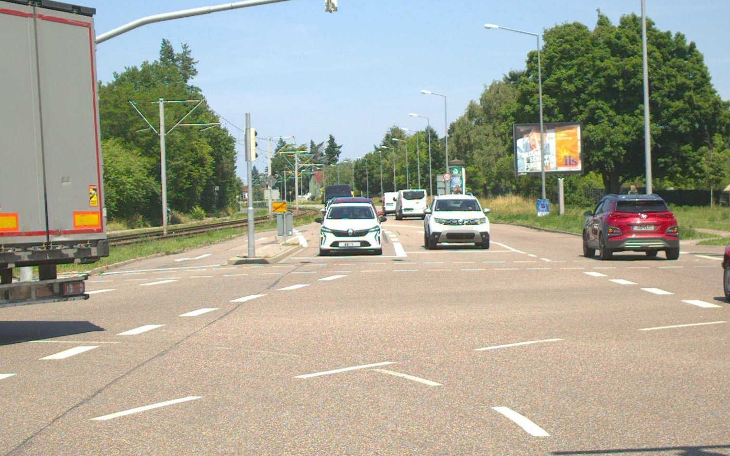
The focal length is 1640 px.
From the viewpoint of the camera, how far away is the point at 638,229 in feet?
123

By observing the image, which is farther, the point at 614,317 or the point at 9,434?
the point at 614,317

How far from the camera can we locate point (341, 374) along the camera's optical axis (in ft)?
46.3

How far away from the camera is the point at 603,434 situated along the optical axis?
414 inches

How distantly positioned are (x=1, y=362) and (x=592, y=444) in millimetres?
7865

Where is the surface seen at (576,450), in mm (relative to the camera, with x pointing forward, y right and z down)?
(9791, 1260, 1321)

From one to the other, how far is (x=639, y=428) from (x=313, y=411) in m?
2.38

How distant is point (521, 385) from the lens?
13055mm

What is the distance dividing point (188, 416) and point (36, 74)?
7.17 m

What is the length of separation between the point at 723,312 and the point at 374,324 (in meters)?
4.55

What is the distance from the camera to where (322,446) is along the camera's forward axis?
10.0m

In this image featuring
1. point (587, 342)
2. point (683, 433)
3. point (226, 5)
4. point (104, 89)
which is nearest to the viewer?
point (683, 433)

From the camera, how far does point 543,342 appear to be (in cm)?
1710

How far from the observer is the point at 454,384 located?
43.6ft

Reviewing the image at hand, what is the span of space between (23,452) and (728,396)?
17.4ft

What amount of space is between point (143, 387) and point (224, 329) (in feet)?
20.3

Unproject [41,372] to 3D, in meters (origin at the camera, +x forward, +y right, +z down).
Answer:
(14.95, -2.95, 1.31)

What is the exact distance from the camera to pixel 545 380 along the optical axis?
44.1 feet

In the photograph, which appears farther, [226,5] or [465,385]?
[226,5]

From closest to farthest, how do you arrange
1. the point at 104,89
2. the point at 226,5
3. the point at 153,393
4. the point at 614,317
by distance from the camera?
the point at 153,393 → the point at 104,89 → the point at 614,317 → the point at 226,5

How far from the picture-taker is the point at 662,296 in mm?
24027

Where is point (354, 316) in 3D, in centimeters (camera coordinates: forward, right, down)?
(2107, -13, 113)

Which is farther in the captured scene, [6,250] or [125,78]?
[125,78]
